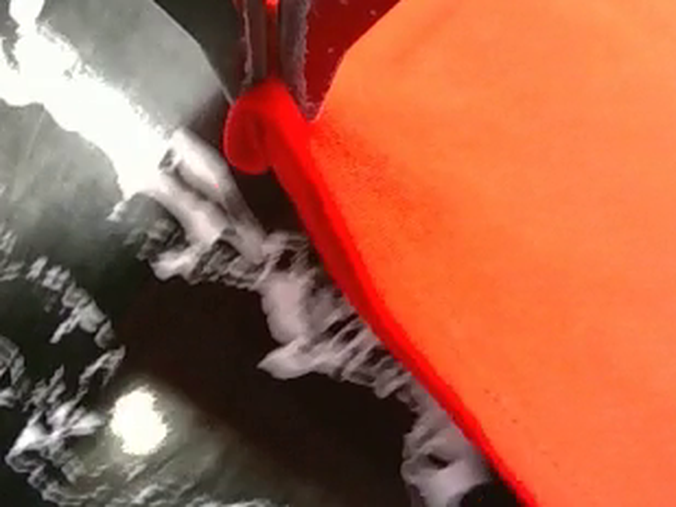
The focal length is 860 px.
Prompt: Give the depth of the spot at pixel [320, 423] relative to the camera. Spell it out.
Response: Fifteen centimetres

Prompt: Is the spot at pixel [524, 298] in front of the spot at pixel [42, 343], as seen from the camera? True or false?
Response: False

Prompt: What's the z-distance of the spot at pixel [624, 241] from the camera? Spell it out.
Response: Twenty centimetres

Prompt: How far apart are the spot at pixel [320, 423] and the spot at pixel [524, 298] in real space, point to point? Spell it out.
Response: Five centimetres

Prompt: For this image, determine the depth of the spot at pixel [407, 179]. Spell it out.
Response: Eighteen centimetres

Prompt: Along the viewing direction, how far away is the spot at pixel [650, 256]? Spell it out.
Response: Twenty centimetres

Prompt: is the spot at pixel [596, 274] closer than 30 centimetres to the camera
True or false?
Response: True

